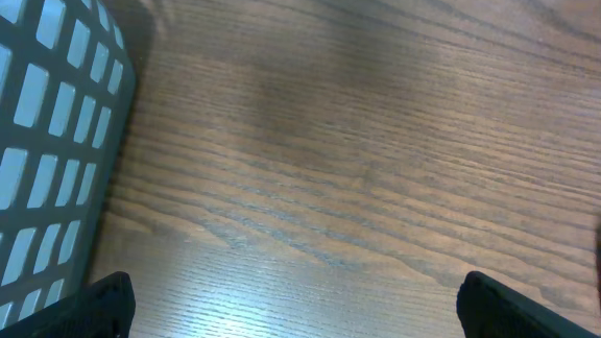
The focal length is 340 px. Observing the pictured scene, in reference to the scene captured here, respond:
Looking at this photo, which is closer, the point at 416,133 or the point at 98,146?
the point at 98,146

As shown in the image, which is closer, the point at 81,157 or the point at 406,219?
the point at 81,157

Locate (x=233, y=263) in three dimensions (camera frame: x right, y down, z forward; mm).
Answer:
(-51, 71, 254)

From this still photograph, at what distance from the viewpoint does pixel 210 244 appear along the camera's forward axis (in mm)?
255

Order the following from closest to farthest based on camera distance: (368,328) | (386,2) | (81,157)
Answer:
(81,157)
(368,328)
(386,2)

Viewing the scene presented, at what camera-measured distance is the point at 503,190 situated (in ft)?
0.871

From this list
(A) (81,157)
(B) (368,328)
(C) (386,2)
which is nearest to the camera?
(A) (81,157)

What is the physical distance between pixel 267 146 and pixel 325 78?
7.1 cm

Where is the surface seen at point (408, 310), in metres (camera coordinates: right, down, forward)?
(0.081, 0.106, 0.254)

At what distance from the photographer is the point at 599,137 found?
10.71 inches

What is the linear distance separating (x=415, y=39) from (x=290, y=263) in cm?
20.5

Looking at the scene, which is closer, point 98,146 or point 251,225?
point 98,146

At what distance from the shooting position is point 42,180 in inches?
6.26

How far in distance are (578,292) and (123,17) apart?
41.8 centimetres

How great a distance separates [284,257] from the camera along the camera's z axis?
255 millimetres

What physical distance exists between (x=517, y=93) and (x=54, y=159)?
0.321m

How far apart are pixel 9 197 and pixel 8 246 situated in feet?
0.079

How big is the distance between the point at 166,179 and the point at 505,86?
28.0 cm

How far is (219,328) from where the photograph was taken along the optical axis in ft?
0.816

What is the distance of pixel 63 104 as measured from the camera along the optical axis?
16.2 cm

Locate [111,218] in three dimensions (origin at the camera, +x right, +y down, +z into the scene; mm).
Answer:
(-144, 38, 254)

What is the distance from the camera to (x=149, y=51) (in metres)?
0.269

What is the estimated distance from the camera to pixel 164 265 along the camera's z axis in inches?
9.92
